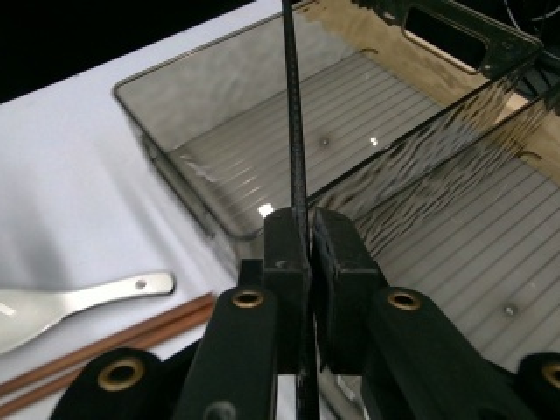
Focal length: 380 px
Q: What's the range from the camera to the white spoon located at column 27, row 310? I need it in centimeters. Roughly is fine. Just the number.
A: 23
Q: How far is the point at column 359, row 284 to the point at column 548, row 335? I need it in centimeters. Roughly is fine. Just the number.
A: 22
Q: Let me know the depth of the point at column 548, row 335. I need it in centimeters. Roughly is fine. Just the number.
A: 23
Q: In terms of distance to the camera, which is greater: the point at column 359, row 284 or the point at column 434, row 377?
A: point at column 359, row 284
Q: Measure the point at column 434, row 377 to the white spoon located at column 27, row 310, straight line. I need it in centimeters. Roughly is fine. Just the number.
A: 26
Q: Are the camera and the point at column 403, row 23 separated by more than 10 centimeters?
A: yep
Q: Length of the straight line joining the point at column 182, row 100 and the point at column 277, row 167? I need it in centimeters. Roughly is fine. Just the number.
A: 9
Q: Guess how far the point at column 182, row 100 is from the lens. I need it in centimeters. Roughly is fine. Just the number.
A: 29
